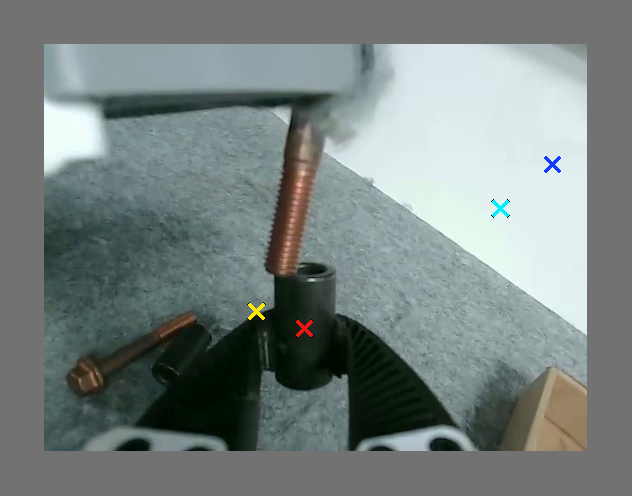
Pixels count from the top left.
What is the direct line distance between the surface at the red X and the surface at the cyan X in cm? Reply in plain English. Best guess: 37.4 centimetres.
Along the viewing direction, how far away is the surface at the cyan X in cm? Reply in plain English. Approximately 42.3 centimetres.
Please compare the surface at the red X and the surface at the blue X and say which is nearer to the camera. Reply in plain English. The surface at the red X is nearer the lens.
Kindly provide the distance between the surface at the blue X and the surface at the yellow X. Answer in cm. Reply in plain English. About 32.4 centimetres apart.
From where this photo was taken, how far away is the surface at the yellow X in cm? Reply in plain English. That's 26.5 centimetres.
